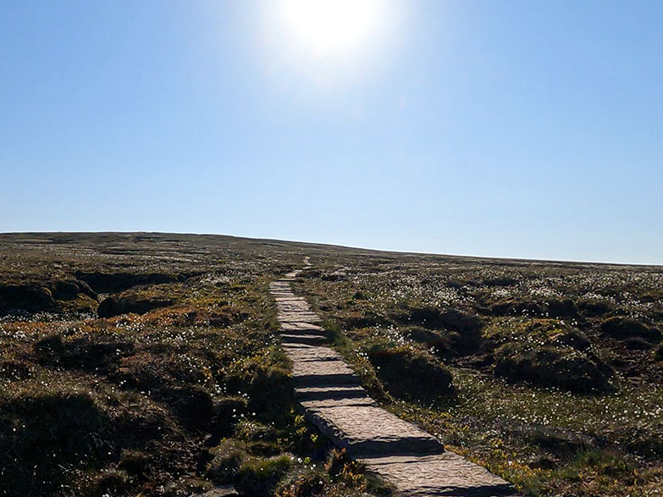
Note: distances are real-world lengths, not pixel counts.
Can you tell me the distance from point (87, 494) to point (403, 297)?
2000 cm

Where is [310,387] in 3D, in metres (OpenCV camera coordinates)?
(-0.52, 3.40, 13.22)

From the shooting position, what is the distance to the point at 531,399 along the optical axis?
14.9 meters

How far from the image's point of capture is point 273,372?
45.2 ft

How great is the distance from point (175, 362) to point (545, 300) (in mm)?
18700

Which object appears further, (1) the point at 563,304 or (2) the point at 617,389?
(1) the point at 563,304

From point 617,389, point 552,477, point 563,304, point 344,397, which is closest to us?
point 552,477

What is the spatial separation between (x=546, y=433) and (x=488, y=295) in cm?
1759

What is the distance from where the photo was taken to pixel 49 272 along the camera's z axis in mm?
34342

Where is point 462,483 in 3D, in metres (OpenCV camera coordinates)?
(2.04, 3.66, 8.45)

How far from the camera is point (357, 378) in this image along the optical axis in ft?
45.5

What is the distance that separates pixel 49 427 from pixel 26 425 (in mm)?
388

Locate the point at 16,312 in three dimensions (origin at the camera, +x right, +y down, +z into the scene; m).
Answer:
(-15.66, 3.22, 26.79)

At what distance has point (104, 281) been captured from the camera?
37.0 m

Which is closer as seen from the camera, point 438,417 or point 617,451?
point 617,451

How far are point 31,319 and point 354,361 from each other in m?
17.7

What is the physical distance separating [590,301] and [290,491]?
21797 millimetres

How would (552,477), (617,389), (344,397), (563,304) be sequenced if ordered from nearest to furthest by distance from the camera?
(552,477), (344,397), (617,389), (563,304)

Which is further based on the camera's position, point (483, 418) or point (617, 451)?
point (483, 418)

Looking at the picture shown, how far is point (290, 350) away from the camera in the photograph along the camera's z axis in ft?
53.9

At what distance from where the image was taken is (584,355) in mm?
17475

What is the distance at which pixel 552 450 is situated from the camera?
10999 millimetres

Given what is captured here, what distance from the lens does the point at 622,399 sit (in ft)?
48.4
